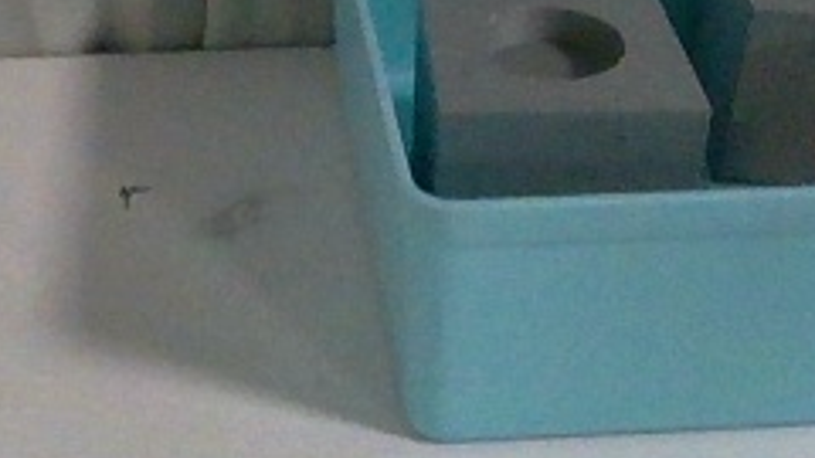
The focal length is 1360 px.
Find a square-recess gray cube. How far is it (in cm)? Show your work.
Pixel: (558, 89)
Edges: (419, 89), (701, 89)
Apparent size = 701 - 419 = 282 px
Physical size ≈ 9.3 cm
Depth = focal length * physical size / apparent size = 1360 * 9.3 / 282 = 44.9 cm
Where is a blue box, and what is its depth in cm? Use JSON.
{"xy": [687, 330], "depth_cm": 40.5}
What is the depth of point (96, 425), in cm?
44.3
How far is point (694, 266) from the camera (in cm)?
38.8
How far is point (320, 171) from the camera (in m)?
0.560
